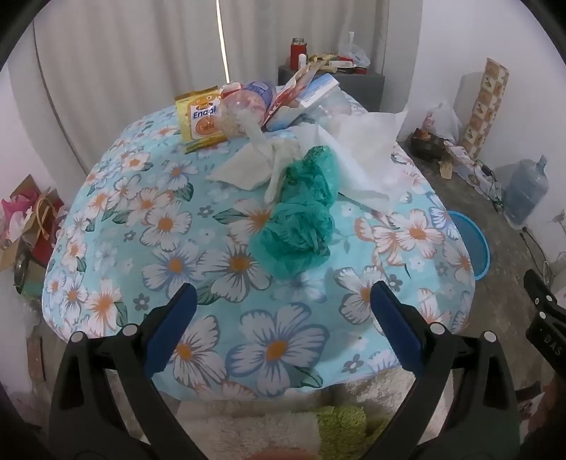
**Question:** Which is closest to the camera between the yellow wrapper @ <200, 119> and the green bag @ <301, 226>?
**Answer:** green bag

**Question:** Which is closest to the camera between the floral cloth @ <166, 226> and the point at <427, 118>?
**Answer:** floral cloth @ <166, 226>

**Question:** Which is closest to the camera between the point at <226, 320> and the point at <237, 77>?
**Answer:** point at <226, 320>

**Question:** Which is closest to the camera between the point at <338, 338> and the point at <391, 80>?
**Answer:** point at <338, 338>

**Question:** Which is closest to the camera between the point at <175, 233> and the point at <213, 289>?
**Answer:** point at <213, 289>

